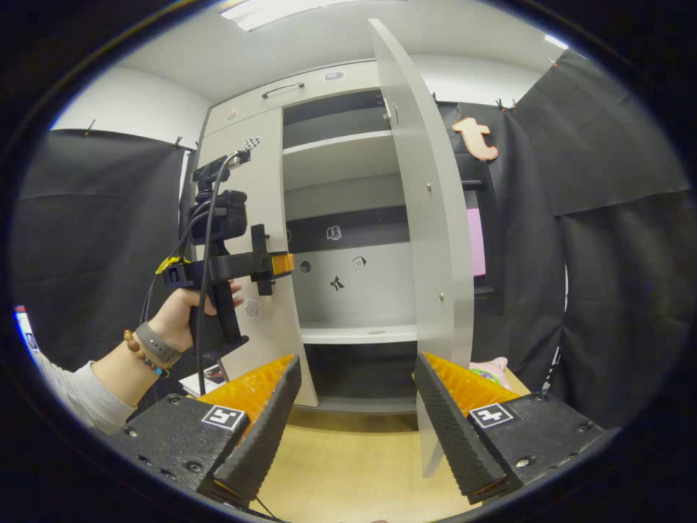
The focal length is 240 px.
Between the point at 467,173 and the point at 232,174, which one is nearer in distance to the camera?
the point at 232,174

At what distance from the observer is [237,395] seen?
0.086m

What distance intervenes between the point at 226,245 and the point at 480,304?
2.802ft

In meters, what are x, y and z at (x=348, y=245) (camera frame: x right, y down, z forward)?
(-0.001, -0.047, 0.619)

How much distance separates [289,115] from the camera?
1.441 feet

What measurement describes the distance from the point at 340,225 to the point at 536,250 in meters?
0.761

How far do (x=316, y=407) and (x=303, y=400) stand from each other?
3.7cm

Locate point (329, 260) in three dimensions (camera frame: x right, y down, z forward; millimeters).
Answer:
(-53, -3, 635)

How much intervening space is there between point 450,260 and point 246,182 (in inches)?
16.93

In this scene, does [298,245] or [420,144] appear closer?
[420,144]

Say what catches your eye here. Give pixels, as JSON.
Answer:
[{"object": "shoe cabinet", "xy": [323, 87]}, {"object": "wooden floor", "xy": [353, 464]}]

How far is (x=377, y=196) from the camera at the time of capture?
1.932 ft

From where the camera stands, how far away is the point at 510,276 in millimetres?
737

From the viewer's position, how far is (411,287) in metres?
0.594

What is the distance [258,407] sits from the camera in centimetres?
7.9

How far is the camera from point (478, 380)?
93 millimetres

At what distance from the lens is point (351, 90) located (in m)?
0.366
